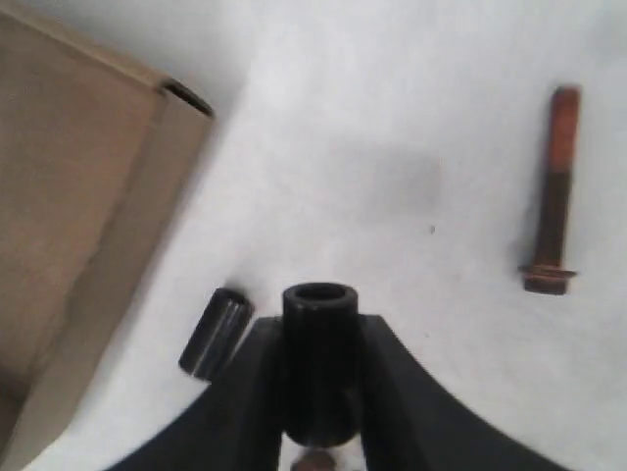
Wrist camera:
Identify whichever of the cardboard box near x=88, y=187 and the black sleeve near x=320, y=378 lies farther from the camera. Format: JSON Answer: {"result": "cardboard box"}
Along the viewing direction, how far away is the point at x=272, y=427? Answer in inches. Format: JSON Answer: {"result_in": 3.5}
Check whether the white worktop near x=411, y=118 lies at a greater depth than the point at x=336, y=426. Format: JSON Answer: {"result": true}
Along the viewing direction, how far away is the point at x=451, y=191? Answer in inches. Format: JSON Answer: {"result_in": 8.5}
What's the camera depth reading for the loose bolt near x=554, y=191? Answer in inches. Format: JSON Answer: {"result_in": 8.3}
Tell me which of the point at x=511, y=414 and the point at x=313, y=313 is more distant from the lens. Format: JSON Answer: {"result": "point at x=511, y=414"}
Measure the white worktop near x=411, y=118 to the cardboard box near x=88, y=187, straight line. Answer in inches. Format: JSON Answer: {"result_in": 5.9}
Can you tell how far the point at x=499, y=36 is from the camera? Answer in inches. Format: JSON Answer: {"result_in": 8.2}
